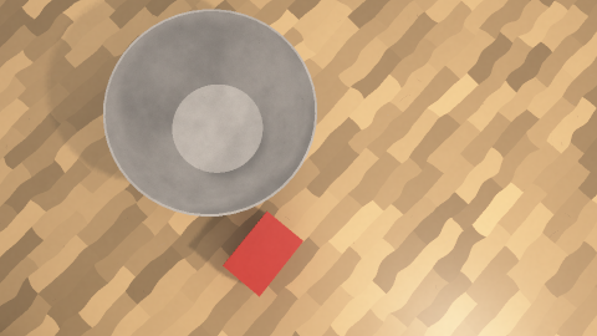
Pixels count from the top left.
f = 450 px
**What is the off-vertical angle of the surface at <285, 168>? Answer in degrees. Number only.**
26

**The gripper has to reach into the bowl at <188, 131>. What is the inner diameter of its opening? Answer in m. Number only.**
0.197

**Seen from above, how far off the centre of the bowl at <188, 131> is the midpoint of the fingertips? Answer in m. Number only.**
0.163

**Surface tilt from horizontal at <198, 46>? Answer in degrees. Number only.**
57

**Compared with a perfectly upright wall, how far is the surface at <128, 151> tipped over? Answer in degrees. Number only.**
27

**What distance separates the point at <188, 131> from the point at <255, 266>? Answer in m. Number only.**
0.168

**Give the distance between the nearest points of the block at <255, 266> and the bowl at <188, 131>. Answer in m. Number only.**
0.020

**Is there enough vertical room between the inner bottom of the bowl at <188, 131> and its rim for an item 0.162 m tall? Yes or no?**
no

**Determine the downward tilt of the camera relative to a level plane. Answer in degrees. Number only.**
80

